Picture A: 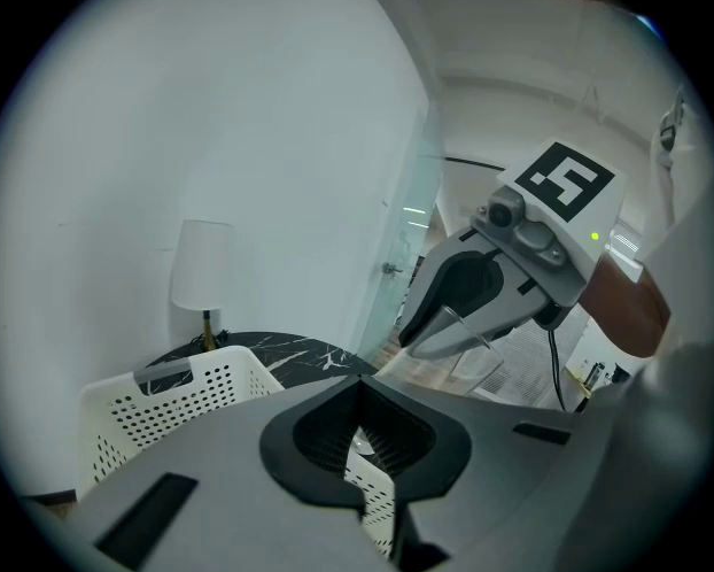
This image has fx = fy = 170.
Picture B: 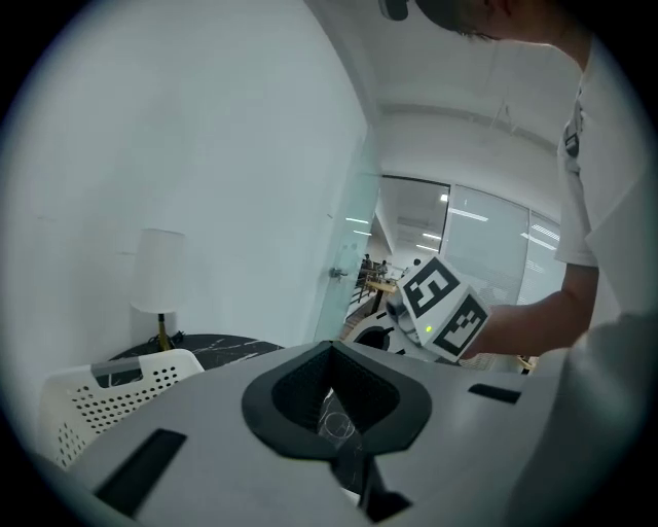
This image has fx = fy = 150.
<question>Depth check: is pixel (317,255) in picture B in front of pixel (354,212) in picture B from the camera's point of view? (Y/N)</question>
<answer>Y</answer>
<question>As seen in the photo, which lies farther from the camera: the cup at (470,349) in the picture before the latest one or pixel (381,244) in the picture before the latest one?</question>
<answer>pixel (381,244) in the picture before the latest one</answer>
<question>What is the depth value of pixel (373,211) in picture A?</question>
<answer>96.2 cm</answer>
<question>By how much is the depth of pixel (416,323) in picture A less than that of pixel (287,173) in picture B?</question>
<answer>55.5 cm</answer>
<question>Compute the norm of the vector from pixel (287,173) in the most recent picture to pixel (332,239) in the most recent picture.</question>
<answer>63.7 cm</answer>
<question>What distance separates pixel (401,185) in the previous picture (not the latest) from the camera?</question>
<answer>110.2 cm</answer>
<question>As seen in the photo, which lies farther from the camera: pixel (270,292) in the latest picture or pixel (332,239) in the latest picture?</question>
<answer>pixel (332,239) in the latest picture</answer>
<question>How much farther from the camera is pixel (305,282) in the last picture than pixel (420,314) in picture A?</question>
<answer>92.2 cm</answer>
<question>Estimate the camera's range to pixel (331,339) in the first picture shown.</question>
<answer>105.0 cm</answer>
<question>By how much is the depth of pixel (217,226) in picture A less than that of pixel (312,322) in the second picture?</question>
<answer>93.1 cm</answer>
